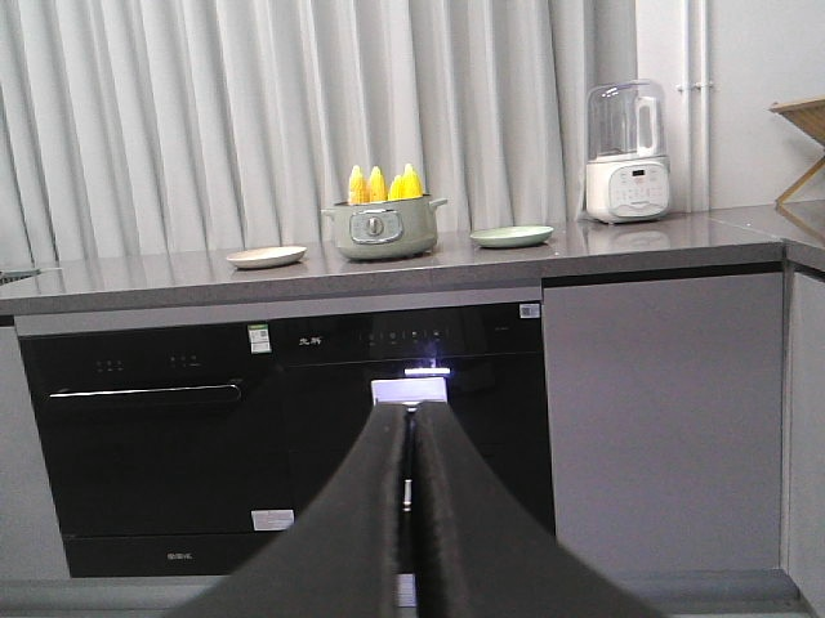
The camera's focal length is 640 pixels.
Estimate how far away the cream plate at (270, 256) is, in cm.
150.2
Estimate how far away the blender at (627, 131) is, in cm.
165.8
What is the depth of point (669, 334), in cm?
129.1
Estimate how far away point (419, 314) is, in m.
1.349
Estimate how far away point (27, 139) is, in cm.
203.7
